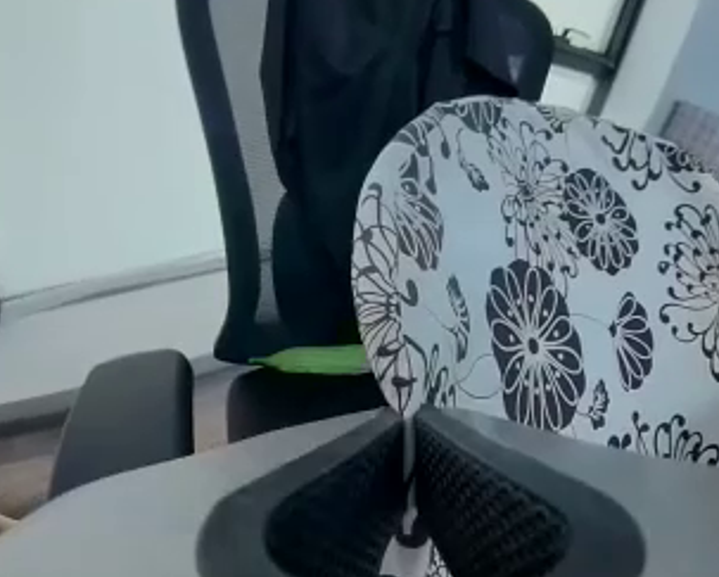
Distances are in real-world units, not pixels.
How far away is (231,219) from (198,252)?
78.5cm

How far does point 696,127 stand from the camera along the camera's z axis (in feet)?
4.276

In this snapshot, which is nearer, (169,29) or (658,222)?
(658,222)

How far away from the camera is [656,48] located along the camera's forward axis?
109.4 centimetres

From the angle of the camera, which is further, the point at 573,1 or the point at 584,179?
the point at 573,1

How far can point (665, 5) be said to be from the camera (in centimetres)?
97.0

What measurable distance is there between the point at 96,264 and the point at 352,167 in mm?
860

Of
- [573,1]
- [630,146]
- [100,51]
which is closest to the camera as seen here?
[630,146]

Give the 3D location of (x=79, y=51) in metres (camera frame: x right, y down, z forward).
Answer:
(-0.560, -0.434, 0.512)

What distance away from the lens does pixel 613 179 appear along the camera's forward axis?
0.216m

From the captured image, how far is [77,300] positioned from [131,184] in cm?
29.7

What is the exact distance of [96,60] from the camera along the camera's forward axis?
0.541 metres

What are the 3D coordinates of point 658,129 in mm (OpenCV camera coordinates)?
(1556, -783, 1380)

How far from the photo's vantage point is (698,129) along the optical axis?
129.6 cm

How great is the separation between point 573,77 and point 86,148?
174.7 cm

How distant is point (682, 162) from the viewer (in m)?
0.206

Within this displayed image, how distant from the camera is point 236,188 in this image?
26.8 centimetres

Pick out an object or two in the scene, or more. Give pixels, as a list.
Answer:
- dark jacket (387, 24)
